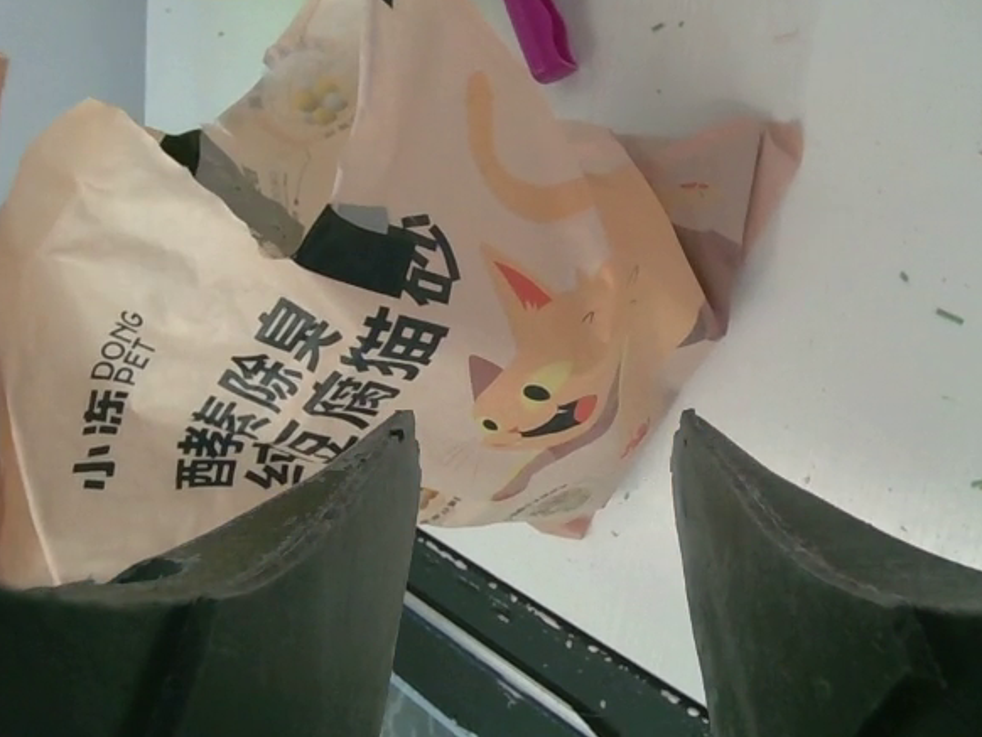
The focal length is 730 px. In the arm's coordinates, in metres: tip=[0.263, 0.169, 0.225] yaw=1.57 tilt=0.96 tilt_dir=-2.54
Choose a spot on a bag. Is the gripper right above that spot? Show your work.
Bag: pixel (402, 245)
Spot straight below the gripper: (860, 322)
Error right in the image ~ -0.076 m
Error up in the image ~ 0.035 m
Image right, in the arm's axes = (cos(yaw), sin(yaw)) = (cos(1.57), sin(1.57)) = (0.001, 1.000)
Image up, in the arm's axes = (-sin(yaw), cos(yaw)) = (-1.000, 0.001)
Move = error right * image right + error up * image up = -0.076 * (0.001, 1.000) + 0.035 * (-1.000, 0.001) = (-0.035, -0.076) m
Target = tip + move = (0.263, 0.169) + (-0.035, -0.076) = (0.228, 0.093) m
Distance to move = sqrt((-0.035)**2 + (-0.076)**2) = 0.084 m
Lined up (within 0.02 m)? 0.084 >= 0.02, so no
